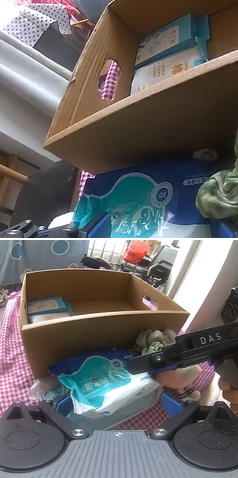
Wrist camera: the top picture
foreground pick, point (134, 164) vs point (114, 119) - Point (114, 119)
depth to point (230, 30) - 31.2 centimeters
closest to lens, point (62, 27) or point (230, 37) - Point (230, 37)
point (0, 55) distance to camera - 107.7 centimeters
point (230, 30) → point (134, 164) length - 22.6 centimeters
measured distance point (230, 37) to point (76, 41) - 143.2 centimeters
distance from camera to point (76, 41) - 161.0 centimeters
real distance point (114, 119) to point (62, 27) - 151.4 centimeters
